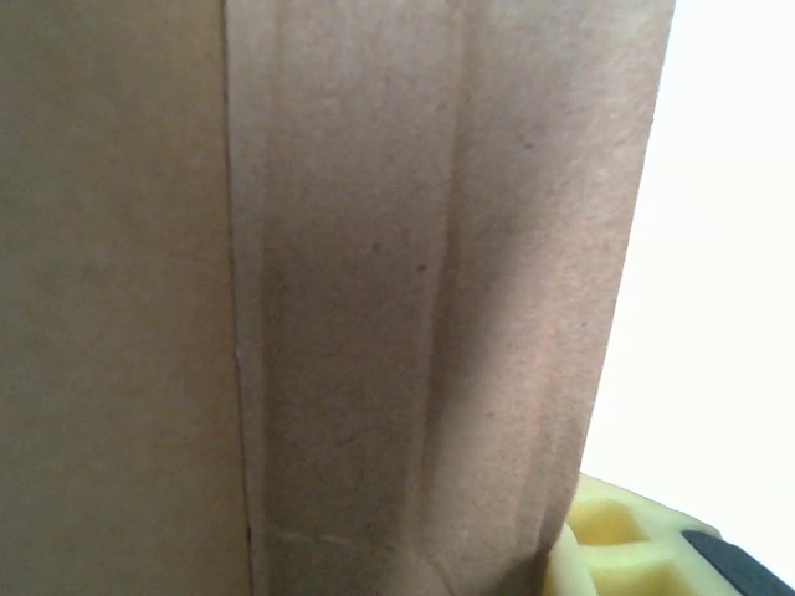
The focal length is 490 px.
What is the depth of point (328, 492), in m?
0.064
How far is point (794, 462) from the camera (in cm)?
18.7
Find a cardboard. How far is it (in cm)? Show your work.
Location: (437, 154)
Edges: (236, 298), (614, 298)
Apparent size = 614 - 236 = 378 px
Physical size: about 4.4 cm
Depth = focal length * physical size / apparent size = 490 * 4.4 / 378 = 5.7 cm
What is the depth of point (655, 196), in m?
0.205
